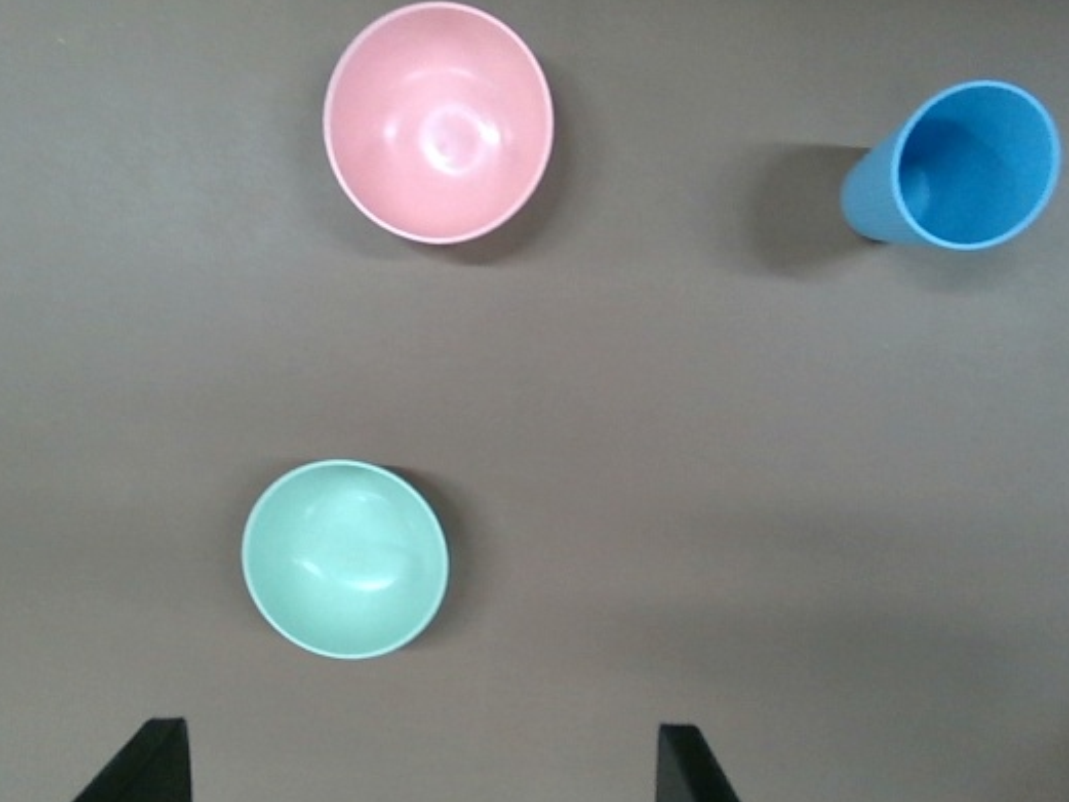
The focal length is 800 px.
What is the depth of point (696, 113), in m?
0.504
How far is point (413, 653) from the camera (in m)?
0.582
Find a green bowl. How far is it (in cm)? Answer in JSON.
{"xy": [343, 546], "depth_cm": 56.6}
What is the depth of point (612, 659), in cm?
57.2
